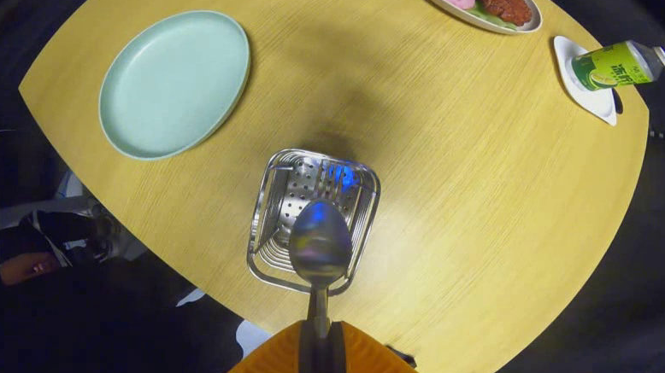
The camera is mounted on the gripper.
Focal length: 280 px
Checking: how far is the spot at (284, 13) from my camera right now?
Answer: around 27.8 cm
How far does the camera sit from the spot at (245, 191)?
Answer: around 29.8 cm
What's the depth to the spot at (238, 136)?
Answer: around 29.4 cm
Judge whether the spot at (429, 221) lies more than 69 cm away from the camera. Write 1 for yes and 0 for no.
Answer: 0
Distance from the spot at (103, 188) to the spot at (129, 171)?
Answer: around 6.3 cm
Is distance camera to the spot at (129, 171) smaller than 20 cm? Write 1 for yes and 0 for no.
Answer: 0
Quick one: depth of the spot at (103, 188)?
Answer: around 30.4 cm
